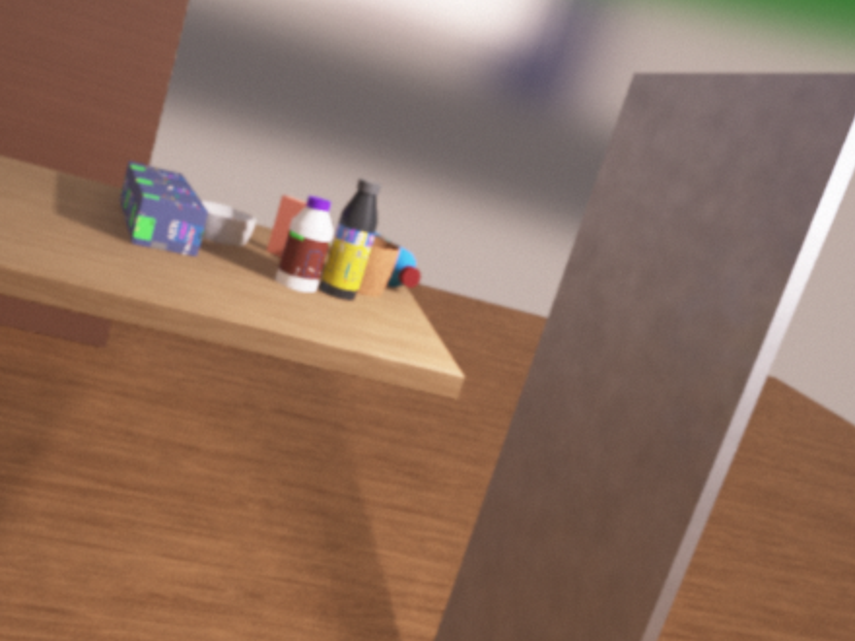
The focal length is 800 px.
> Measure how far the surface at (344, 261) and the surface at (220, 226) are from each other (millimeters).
215
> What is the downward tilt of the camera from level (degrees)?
13
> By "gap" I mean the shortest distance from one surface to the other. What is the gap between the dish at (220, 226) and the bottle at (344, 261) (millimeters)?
162
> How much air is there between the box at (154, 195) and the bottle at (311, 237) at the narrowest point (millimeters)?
102
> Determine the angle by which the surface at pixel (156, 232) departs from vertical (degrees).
0
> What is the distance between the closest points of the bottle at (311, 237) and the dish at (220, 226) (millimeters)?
128
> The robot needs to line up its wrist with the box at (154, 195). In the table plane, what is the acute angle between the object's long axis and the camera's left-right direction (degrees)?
65
